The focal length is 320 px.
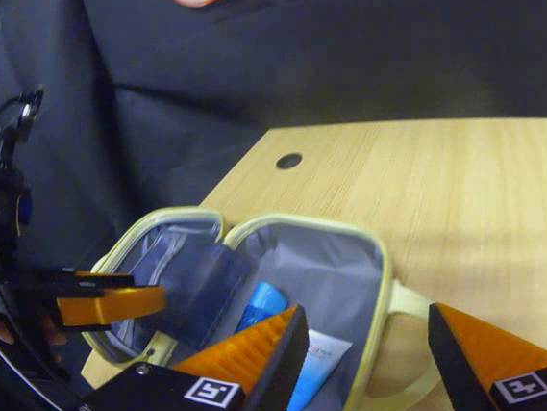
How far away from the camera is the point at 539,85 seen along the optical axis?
1.007 ft

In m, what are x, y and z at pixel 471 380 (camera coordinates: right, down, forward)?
(0.057, 0.068, 0.071)

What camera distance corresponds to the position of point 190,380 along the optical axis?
0.261 feet

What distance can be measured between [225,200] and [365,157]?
0.908 ft

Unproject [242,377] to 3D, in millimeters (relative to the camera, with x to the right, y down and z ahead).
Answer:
(-15, 65, 91)

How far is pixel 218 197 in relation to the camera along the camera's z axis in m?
0.615

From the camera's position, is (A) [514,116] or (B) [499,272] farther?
(A) [514,116]

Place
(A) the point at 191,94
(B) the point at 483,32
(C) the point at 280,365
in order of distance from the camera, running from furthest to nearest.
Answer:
(A) the point at 191,94, (B) the point at 483,32, (C) the point at 280,365

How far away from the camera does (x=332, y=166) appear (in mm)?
531

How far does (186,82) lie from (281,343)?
698mm

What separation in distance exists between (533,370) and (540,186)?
374mm

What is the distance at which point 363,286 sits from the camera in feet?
1.052

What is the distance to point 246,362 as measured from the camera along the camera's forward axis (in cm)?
10.1

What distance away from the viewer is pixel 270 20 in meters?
0.444

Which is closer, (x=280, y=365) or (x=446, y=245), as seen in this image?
(x=280, y=365)

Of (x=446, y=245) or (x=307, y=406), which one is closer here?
(x=307, y=406)

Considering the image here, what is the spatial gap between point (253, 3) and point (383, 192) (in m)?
0.420

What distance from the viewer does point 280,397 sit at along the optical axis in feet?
0.316

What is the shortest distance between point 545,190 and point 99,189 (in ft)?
2.782

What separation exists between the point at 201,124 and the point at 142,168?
0.268m

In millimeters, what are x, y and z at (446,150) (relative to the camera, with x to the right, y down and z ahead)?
(272, -98, 433)

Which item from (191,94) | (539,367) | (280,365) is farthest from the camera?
(191,94)

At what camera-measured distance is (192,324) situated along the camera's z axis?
0.316m
